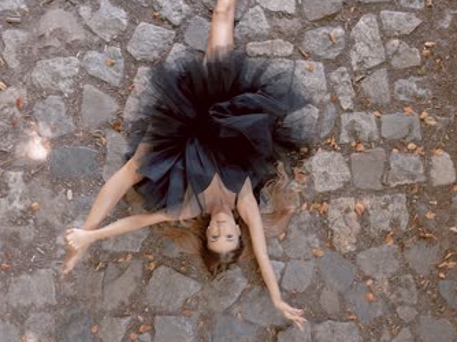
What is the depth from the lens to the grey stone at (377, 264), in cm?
449.2
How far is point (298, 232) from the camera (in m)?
4.461
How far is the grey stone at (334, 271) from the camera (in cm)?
446.5
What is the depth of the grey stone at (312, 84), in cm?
456.6
